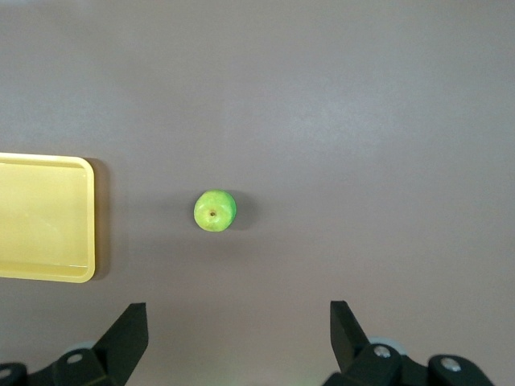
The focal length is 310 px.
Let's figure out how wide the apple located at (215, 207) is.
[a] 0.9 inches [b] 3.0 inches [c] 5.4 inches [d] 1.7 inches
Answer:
[b] 3.0 inches
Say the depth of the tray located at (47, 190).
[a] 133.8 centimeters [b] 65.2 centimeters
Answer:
[b] 65.2 centimeters
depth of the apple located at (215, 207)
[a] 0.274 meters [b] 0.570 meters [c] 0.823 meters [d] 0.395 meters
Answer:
[b] 0.570 meters
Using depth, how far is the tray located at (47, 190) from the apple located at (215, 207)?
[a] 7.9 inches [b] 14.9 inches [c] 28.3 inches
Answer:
[b] 14.9 inches
